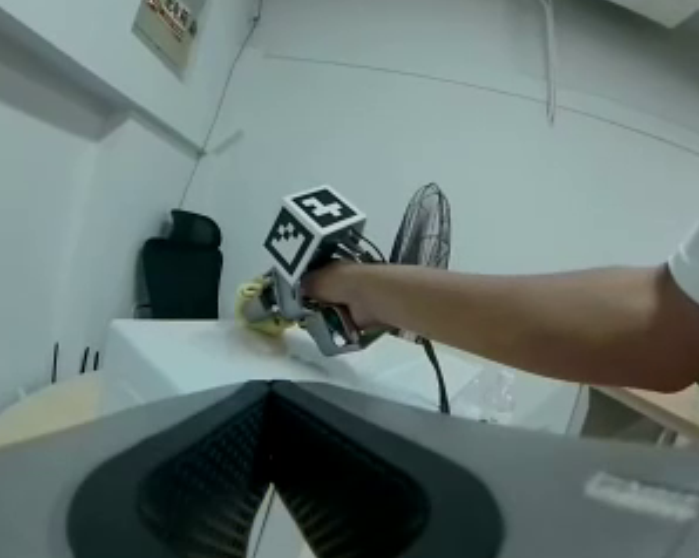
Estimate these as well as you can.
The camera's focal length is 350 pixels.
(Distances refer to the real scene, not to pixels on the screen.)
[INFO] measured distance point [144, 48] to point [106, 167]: 1.5 ft
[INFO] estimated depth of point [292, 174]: 5.7 ft
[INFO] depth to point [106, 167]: 3.3 ft
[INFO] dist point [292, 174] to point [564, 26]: 6.3 ft
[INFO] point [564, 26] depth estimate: 5.8 ft
